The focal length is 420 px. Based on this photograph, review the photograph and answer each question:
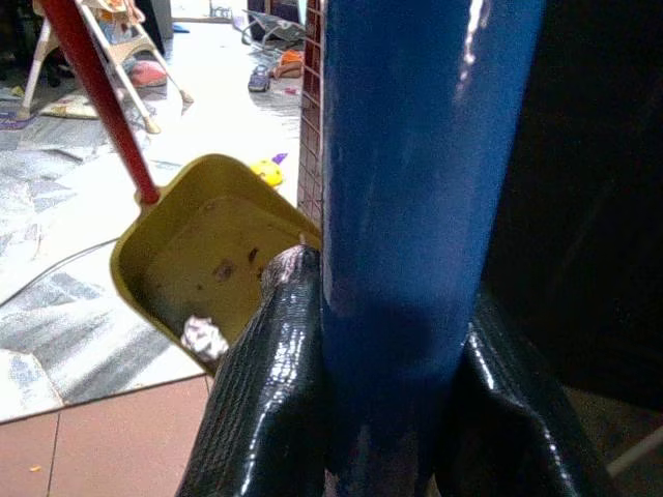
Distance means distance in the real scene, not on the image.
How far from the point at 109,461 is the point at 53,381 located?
0.240m

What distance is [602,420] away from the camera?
93.0cm

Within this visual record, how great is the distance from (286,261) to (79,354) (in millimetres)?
1076

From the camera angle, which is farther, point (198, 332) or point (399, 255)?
point (198, 332)

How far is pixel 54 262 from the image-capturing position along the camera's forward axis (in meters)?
1.202

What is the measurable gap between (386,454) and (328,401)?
13mm

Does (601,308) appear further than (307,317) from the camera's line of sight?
Yes

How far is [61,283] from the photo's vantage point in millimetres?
1139

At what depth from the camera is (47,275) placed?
115.6 centimetres

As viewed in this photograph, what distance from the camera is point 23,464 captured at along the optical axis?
0.772 m

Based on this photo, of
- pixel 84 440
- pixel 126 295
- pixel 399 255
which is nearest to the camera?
pixel 399 255

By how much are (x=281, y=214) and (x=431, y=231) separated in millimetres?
630

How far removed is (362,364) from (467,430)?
1.9 cm

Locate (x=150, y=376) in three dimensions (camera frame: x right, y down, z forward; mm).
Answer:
(-403, 300, 932)

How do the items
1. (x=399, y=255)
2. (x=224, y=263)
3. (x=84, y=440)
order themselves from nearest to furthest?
(x=399, y=255) < (x=224, y=263) < (x=84, y=440)

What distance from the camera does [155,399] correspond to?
88.9 centimetres

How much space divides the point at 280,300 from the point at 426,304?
25 millimetres

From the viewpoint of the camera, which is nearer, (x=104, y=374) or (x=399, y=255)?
(x=399, y=255)

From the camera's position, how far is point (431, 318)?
0.055m

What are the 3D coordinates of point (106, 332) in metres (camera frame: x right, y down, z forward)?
(-0.547, 0.222, 1.016)

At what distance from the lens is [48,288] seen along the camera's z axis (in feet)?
3.675

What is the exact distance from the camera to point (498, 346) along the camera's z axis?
0.205 feet

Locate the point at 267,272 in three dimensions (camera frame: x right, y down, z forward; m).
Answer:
(-0.013, 0.006, 0.086)
